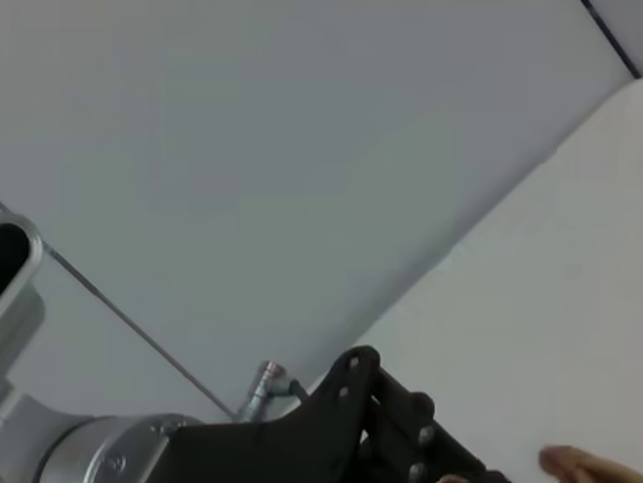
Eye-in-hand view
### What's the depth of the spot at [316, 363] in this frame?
785mm

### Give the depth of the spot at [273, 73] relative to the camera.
709mm

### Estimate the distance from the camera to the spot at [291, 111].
721mm

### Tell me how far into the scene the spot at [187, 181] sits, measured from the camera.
711mm

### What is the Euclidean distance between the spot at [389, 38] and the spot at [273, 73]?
90mm

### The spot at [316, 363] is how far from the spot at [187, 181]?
182mm

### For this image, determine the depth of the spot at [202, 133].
704mm

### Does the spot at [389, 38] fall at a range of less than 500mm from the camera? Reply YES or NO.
NO

